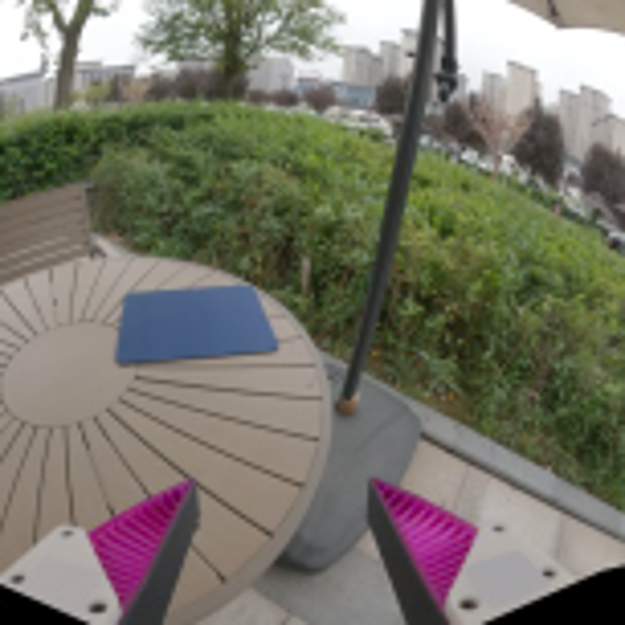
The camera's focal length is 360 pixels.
Operator: Give me the direct distance from the round counter at pixel 75,447 to the spot at pixel 545,349. No need to be exact. Answer in a sentence.
Robot: In the real scene, the round counter at pixel 75,447 and the spot at pixel 545,349 are separated by 1.7 metres, point to point.
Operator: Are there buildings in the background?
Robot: Yes, there are buildings in the background.
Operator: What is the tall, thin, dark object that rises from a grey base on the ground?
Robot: It is a pole, probably the stand of a patio umbrella.
Operator: How far are the spot at pixel 112,251 and the spot at pixel 316,234 from each other? No need to be exact. Answer in a sentence.
Robot: The estimated distance from the spot at pixel 316,234 to the spot at pixel 112,251 is 1.0 metres.
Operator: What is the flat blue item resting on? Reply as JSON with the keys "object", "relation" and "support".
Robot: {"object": "flat blue item", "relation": "on", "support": "round table"}
Operator: Where along the depth axis is the round counter at pixel 75,447, counting from the camera? No need to be exact. Answer in a sentence.
Robot: In camera coordinates, the round counter at pixel 75,447 has a depth of 0.3 metres.
Operator: Estimate how far from the lens the spot at pixel 316,234 is. No need to be exact. Answer in a sentence.
Robot: The distance from the camera to the spot at pixel 316,234 is 1.8 metres.
